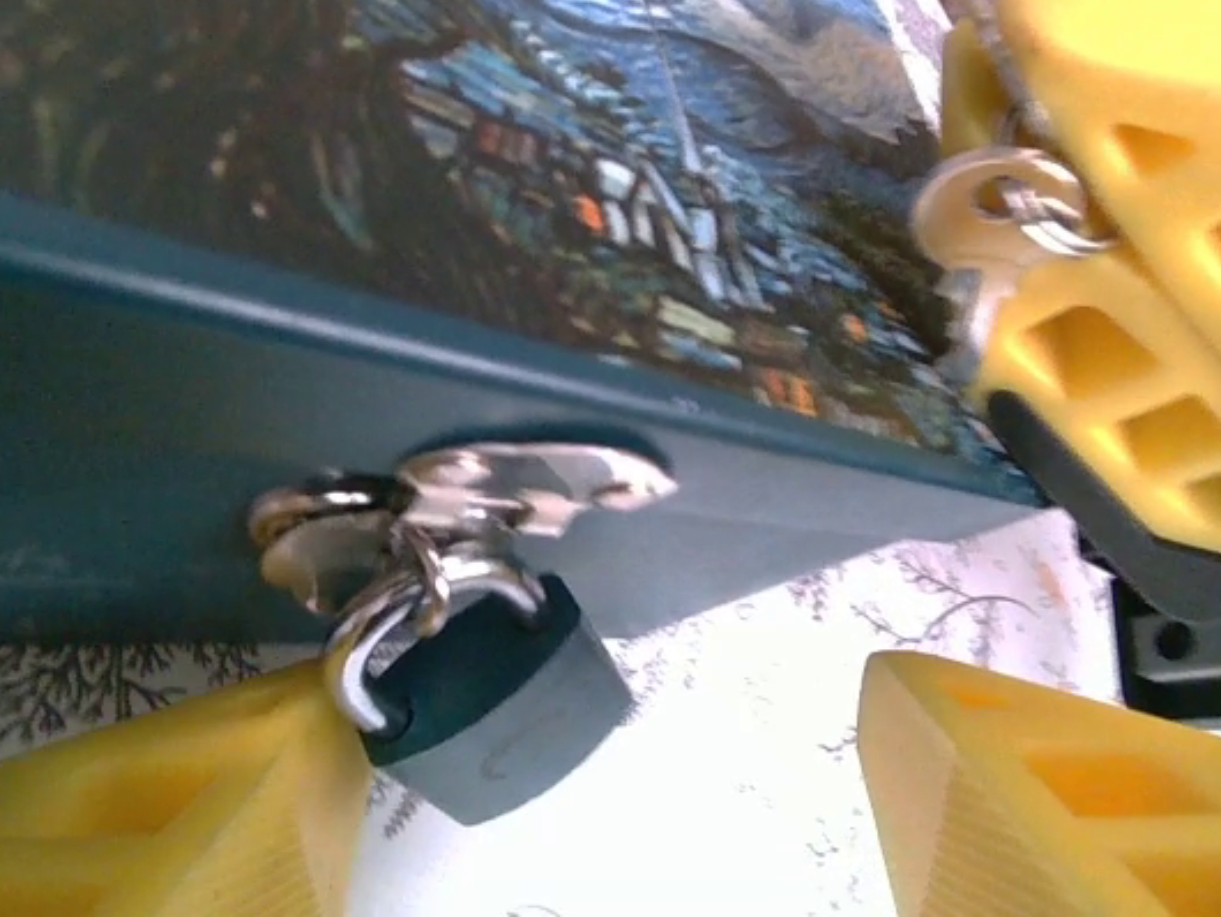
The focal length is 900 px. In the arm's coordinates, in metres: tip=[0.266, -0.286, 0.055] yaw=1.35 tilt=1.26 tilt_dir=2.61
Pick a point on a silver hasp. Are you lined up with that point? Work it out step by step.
Silver hasp: pixel (478, 496)
Where the gripper would land if lowered vertically: (615, 694)
Gap right in the image: about -0.032 m
Gap up in the image: about 0.002 m
Image right, in the arm's axes = (cos(yaw), sin(yaw)) = (cos(1.35), sin(1.35)) = (0.219, 0.976)
Image up, in the arm's axes = (-sin(yaw), cos(yaw)) = (-0.976, 0.219)
Move = gap right * image right + gap up * image up = -0.032 * (0.219, 0.976) + 0.002 * (-0.976, 0.219) = (-0.009, -0.031) m
Target = tip + move = (0.266, -0.286) + (-0.009, -0.031) = (0.257, -0.317) m
Distance to move = sqrt((-0.009)^2 + (-0.031)^2) = 0.032 m
Lined up (within 0.02 m)? 0.032 >= 0.02, so no
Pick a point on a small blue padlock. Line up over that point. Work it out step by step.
Small blue padlock: pixel (496, 706)
Where the gripper would land if lowered vertically: (615, 694)
Gap right in the image: about -0.016 m
Gap up in the image: about -0.006 m
Image right, in the arm's axes = (cos(yaw), sin(yaw)) = (cos(1.35), sin(1.35)) = (0.219, 0.976)
Image up, in the arm's axes = (-sin(yaw), cos(yaw)) = (-0.976, 0.219)
Move = gap right * image right + gap up * image up = -0.016 * (0.219, 0.976) + (-0.006) * (-0.976, 0.219) = (0.002, -0.017) m
Target = tip + move = (0.266, -0.286) + (0.002, -0.017) = (0.268, -0.303) m
Distance to move = sqrt(0.002^2 + (-0.017)^2) = 0.017 m
Lined up already (within 0.02 m)? 0.017 < 0.02, so yes
